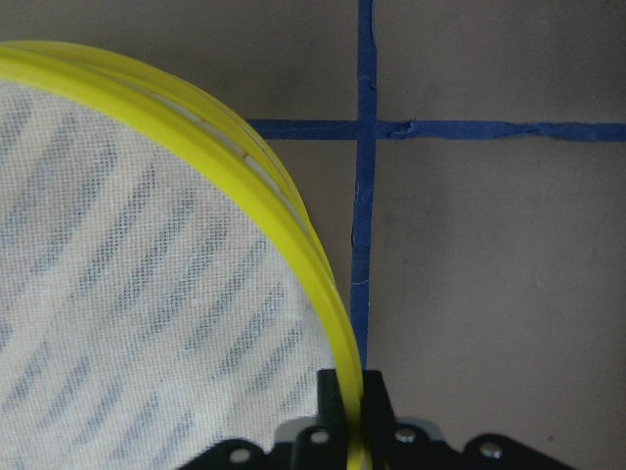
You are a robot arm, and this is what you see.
In this image, which is closer: point column 353, row 392 or point column 560, row 195?
Answer:
point column 353, row 392
Who's farther from the camera here, point column 21, row 158 or point column 339, row 258?
Answer:
point column 339, row 258
How far back from the lens is point column 390, row 209 in centimetres? No need to be exact.
Answer:
24
